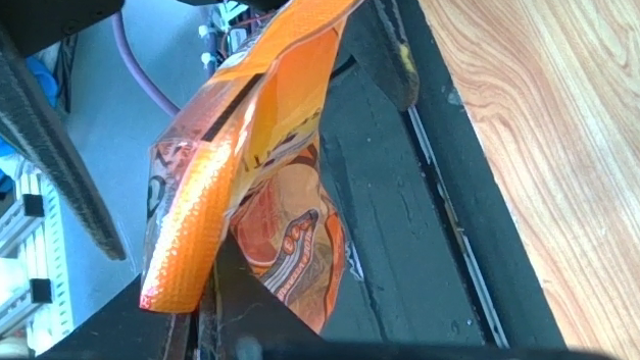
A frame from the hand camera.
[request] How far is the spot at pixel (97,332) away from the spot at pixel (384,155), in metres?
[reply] It's about 0.356m.
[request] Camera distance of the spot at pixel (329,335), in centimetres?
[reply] I'd estimate 43.8cm.
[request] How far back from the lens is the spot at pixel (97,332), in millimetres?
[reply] I'd estimate 81mm.
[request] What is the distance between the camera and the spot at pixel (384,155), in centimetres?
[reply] 42.9cm.
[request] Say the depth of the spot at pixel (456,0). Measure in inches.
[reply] The spot at pixel (456,0) sits about 16.0in away.
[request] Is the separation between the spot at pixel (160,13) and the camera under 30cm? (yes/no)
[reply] No.
